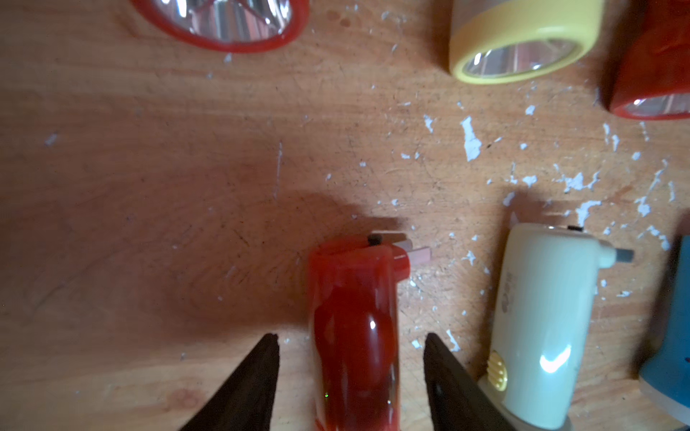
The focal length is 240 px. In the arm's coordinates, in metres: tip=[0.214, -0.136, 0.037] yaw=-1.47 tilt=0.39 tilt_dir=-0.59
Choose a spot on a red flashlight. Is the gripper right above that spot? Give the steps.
Red flashlight: pixel (354, 335)
Spot straight below the gripper: (349, 344)
Error right in the image ≈ -0.002 m
Error up in the image ≈ 0.013 m
Image right, in the arm's axes = (cos(yaw), sin(yaw)) = (cos(-1.47), sin(-1.47)) = (0.101, -0.995)
Image up, in the arm's axes = (-sin(yaw), cos(yaw)) = (0.995, 0.101)
Move = error right × image right + error up × image up = -0.002 × (0.101, -0.995) + 0.013 × (0.995, 0.101) = (0.013, 0.003) m
Target = tip + move = (0.214, -0.136) + (0.013, 0.003) = (0.227, -0.133) m
Distance to move = √(0.013² + 0.003²) = 0.013 m
Lined up (within 0.02 m)? 0.013 < 0.02, so yes
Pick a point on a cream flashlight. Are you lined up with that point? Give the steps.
Cream flashlight: pixel (541, 316)
Spot straight below the gripper: (349, 344)
Error right in the image ≈ 0.093 m
Error up in the image ≈ -0.001 m
Image right, in the arm's axes = (cos(yaw), sin(yaw)) = (cos(-1.47), sin(-1.47)) = (0.101, -0.995)
Image up, in the arm's axes = (-sin(yaw), cos(yaw)) = (0.995, 0.101)
Move = error right × image right + error up × image up = 0.093 × (0.101, -0.995) + (-0.001) × (0.995, 0.101) = (0.008, -0.093) m
Target = tip + move = (0.214, -0.136) + (0.008, -0.093) = (0.222, -0.229) m
Distance to move = √(0.008² + (-0.093)²) = 0.093 m
Lined up (within 0.02 m)? 0.093 ≥ 0.02, so no
